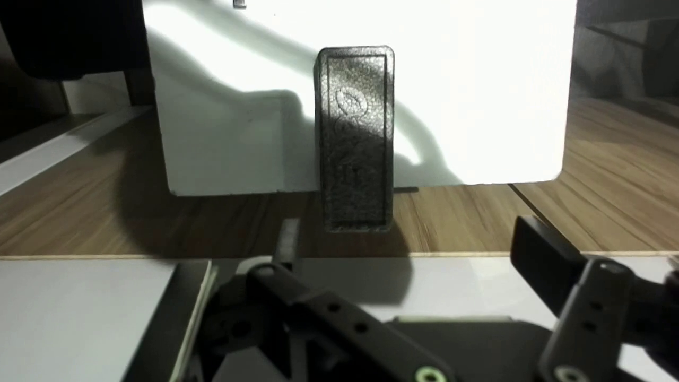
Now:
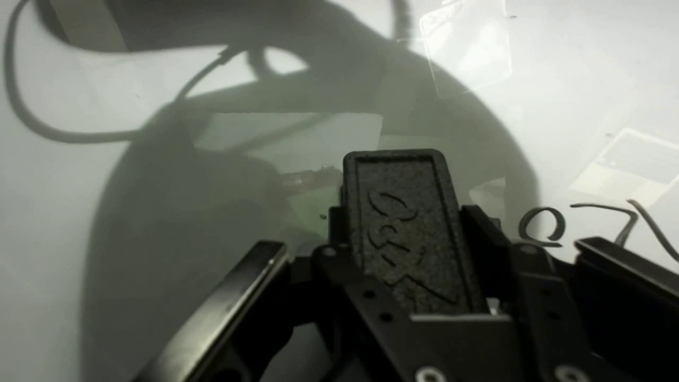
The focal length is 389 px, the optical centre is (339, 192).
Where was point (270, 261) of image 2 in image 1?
on the gripper
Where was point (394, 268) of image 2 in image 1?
moved
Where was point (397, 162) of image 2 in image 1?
moved
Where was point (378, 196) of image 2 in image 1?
moved
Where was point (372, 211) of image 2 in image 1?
moved
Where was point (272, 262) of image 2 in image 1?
on the gripper
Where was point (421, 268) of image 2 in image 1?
moved
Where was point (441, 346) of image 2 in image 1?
on the gripper
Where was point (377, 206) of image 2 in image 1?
moved
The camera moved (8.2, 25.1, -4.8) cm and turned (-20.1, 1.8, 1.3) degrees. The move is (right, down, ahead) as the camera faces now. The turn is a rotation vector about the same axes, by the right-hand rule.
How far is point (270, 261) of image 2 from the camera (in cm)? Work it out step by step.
Same point in image 1: it moves with the camera, so can't triangulate
Depth by eye ≈ 11.4 cm
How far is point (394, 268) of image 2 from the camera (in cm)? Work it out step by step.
Same point in image 1: it moved, so can't triangulate
Depth by eye ≈ 14.4 cm
